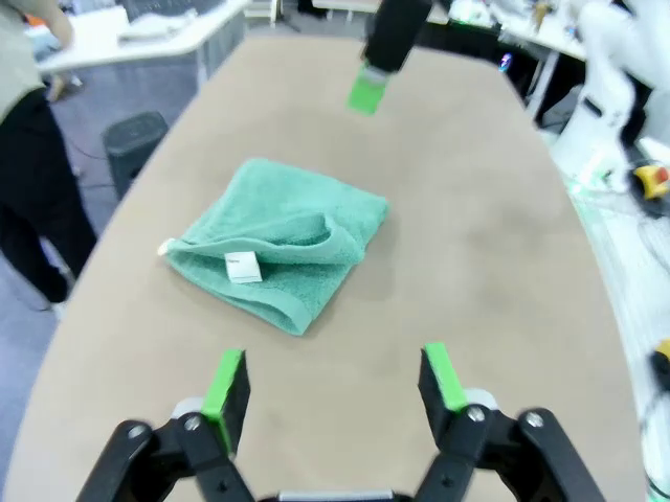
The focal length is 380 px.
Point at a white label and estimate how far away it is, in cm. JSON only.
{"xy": [243, 269], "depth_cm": 34.9}
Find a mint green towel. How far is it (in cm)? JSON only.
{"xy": [308, 225], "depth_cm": 38.2}
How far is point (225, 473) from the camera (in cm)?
7.6
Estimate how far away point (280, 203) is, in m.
0.42
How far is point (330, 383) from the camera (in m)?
0.30
